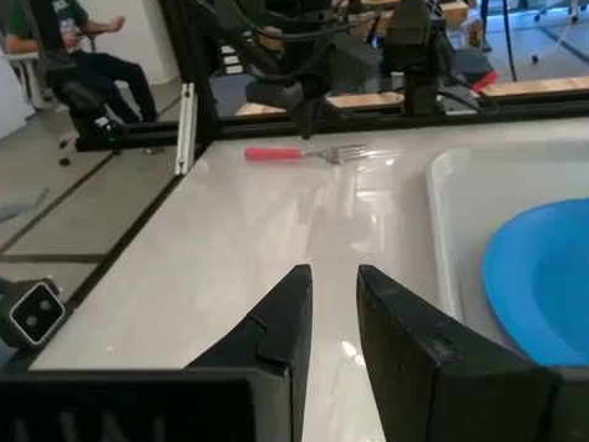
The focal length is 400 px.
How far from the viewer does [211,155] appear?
0.694 m

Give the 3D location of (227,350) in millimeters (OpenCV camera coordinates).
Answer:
(-11, 20, 64)

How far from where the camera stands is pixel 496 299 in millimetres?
314

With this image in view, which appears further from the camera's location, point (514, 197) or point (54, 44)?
point (54, 44)

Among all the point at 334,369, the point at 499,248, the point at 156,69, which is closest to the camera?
the point at 334,369

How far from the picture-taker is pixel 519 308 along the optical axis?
31.2 centimetres

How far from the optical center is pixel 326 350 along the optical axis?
0.324 meters

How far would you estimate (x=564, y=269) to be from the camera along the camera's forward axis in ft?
1.145

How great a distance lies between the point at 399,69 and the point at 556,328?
1.367ft

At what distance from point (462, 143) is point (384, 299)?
1.845 ft

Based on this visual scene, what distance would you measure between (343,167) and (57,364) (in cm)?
40.7

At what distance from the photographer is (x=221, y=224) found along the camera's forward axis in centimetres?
50.7

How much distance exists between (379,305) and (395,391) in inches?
0.63

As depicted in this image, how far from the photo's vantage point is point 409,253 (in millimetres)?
405

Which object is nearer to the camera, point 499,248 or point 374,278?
point 374,278

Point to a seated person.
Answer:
(76,59)

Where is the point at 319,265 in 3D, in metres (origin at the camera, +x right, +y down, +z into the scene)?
(0.025, 0.045, 0.412)

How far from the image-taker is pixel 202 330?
1.195 feet
